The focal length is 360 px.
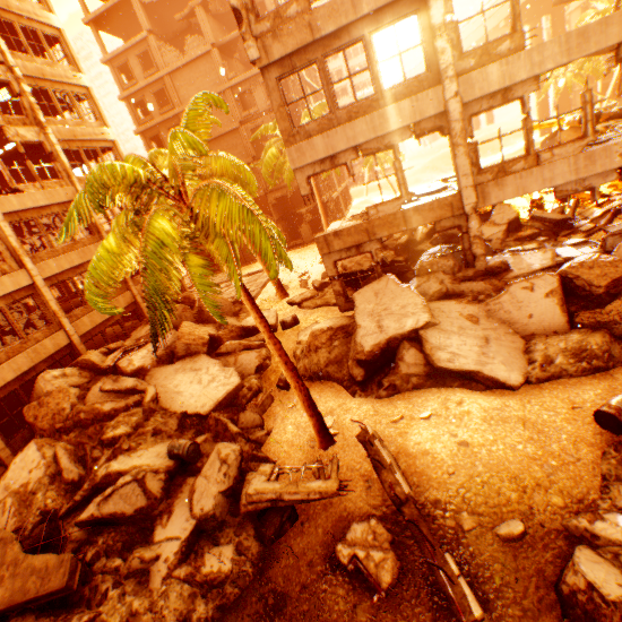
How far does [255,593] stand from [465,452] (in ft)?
16.2

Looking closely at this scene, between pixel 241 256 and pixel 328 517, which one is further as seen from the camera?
pixel 241 256

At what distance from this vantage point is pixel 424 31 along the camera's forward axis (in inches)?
399

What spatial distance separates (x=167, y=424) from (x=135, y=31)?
41.8m

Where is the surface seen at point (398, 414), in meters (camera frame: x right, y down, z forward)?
(2.20, 2.64, 9.28)

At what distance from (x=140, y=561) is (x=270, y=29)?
14.1 m

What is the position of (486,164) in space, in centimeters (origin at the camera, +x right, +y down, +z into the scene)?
(2889, -2415, 6215)

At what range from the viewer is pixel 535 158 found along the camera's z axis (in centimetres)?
1095

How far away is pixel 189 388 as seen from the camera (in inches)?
520

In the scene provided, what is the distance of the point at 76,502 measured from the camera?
8.65m

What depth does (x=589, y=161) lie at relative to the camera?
1066cm

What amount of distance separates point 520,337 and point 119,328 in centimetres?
2603

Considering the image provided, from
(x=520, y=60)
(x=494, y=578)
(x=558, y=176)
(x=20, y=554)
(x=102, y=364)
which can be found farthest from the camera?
(x=102, y=364)

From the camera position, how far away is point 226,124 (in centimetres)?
3334

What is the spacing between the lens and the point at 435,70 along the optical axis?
10.5 m

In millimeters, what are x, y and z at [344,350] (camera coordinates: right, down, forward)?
(1101, 1349, 12408)

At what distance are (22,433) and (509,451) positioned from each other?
16439mm

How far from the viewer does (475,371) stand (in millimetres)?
9229

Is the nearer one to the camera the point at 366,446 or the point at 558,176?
the point at 366,446

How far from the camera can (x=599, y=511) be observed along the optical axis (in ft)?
19.3

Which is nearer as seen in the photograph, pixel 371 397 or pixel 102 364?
pixel 371 397

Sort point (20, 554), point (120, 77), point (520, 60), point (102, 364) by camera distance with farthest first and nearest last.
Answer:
point (120, 77) > point (102, 364) > point (520, 60) > point (20, 554)

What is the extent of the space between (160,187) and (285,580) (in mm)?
8559
